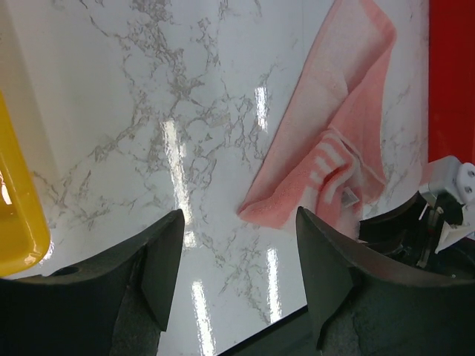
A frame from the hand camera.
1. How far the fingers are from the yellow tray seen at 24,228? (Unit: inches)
About 5.5 in.
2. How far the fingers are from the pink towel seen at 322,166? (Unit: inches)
About 9.1 in.
